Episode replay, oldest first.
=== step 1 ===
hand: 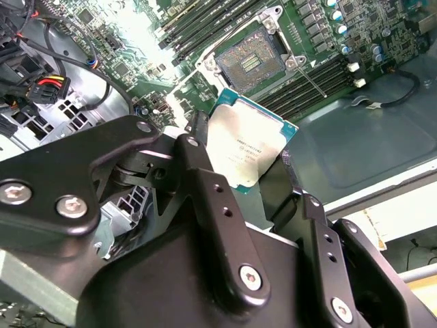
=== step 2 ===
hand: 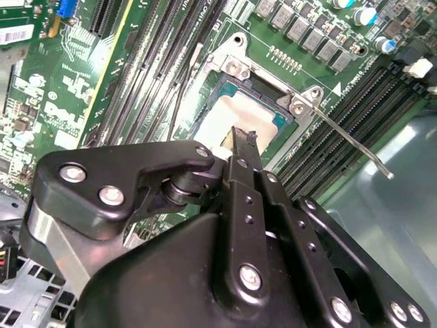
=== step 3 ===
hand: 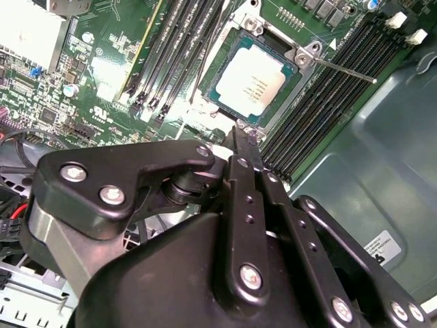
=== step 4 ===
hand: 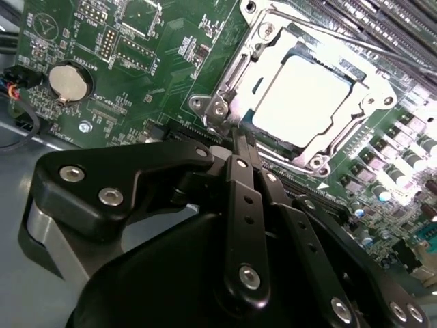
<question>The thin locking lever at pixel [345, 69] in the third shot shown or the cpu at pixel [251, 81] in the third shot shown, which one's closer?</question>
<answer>The thin locking lever is closer to the camera.</answer>
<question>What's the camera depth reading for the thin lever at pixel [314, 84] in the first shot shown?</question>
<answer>Looks like 29.9cm.</answer>
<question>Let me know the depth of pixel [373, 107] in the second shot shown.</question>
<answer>Roughly 16.5cm from the viewpoint.</answer>
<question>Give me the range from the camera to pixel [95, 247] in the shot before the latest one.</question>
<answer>I'd estimate 6.6cm.</answer>
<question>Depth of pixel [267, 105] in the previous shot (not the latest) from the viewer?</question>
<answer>Looks like 21.4cm.</answer>
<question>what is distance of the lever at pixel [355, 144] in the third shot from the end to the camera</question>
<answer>Around 12.2cm.</answer>
